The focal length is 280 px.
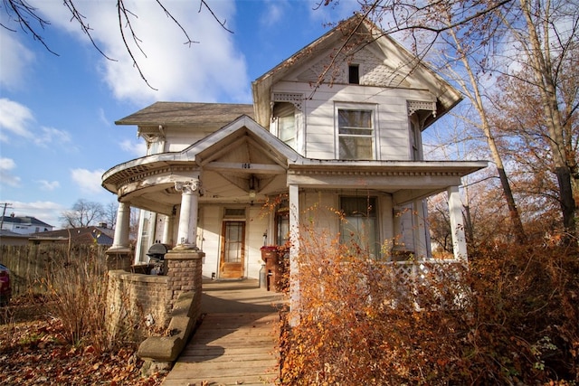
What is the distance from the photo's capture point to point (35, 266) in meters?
11.1

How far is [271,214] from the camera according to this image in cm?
987

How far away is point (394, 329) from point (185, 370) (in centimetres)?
324

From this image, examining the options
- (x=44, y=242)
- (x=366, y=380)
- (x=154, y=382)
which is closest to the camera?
(x=366, y=380)

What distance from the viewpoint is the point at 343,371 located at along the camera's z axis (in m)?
3.61

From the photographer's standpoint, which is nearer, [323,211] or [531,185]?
[323,211]

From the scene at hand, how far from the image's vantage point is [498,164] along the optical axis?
10.9 meters

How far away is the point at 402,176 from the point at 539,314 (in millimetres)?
3614

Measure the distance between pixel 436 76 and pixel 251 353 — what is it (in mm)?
9169

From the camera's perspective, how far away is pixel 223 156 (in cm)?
708

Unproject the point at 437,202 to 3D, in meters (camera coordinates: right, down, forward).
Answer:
(12.63, 0.77, 23.97)

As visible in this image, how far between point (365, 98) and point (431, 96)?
221cm

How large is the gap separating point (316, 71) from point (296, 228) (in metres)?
5.42

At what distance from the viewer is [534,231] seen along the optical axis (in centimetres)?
959

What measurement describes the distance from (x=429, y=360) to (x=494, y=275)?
7.14ft

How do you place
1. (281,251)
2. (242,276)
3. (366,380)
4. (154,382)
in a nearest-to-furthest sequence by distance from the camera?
(366,380)
(154,382)
(281,251)
(242,276)

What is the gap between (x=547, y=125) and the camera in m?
8.73

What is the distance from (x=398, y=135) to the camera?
28.6 feet

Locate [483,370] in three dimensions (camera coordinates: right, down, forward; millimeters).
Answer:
(2579, 2357, 3730)

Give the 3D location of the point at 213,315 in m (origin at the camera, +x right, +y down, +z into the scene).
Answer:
(-1.65, 2.63, 6.04)

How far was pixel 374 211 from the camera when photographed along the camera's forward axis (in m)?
8.63

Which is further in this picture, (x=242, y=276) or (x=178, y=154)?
(x=242, y=276)

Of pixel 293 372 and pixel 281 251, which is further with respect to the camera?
pixel 281 251
